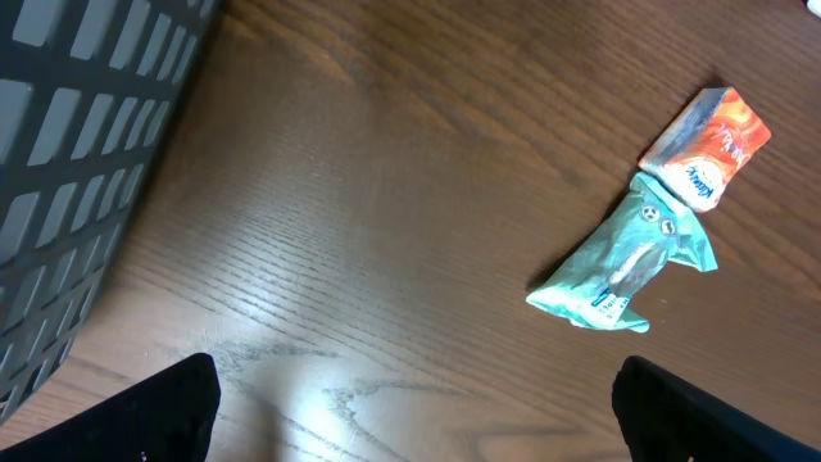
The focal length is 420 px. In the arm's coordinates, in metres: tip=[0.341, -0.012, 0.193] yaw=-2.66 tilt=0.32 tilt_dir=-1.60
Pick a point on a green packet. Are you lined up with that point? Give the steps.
Green packet: pixel (651, 232)
Going straight down, the gripper lands at: (366, 228)
Offset right in the picture ≈ 0.192 m
Offset up in the picture ≈ 0.000 m
Picture right, in the arm's axes = (cos(yaw), sin(yaw)) = (cos(-2.66), sin(-2.66)) = (-0.886, -0.463)
Picture up, in the arm's axes = (-sin(yaw), cos(yaw)) = (0.463, -0.886)
Move = offset right * picture right + offset up * picture up = 0.192 * (-0.886, -0.463) + 0.000 * (0.463, -0.886) = (-0.170, -0.089) m
Target = tip + move = (0.341, -0.012) + (-0.170, -0.089) = (0.171, -0.101) m
Length of the move = sqrt((-0.170)^2 + (-0.089)^2) = 0.192 m
Lined up (within 0.02 m)? 0.192 >= 0.02, so no
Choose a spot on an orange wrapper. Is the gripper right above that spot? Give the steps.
Orange wrapper: pixel (716, 134)
Going straight down, the gripper lands at: (366, 228)
Offset right in the picture ≈ 0.233 m
Offset up in the picture ≈ 0.066 m
Picture right, in the arm's axes = (cos(yaw), sin(yaw)) = (cos(-2.66), sin(-2.66)) = (-0.886, -0.463)
Picture up, in the arm's axes = (-sin(yaw), cos(yaw)) = (0.463, -0.886)
Move = offset right * picture right + offset up * picture up = 0.233 * (-0.886, -0.463) + 0.066 * (0.463, -0.886) = (-0.176, -0.166) m
Target = tip + move = (0.341, -0.012) + (-0.176, -0.166) = (0.165, -0.178) m
Length of the move = sqrt((-0.176)^2 + (-0.166)^2) = 0.242 m
Lined up (within 0.02 m)? 0.242 >= 0.02, so no
